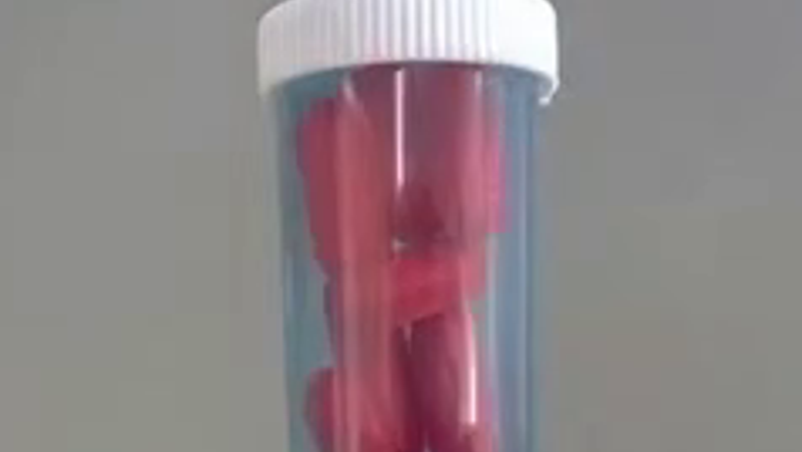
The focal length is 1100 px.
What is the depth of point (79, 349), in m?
0.291
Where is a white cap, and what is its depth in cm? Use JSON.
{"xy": [385, 21], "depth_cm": 8.9}
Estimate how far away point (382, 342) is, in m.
0.093
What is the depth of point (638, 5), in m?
0.303
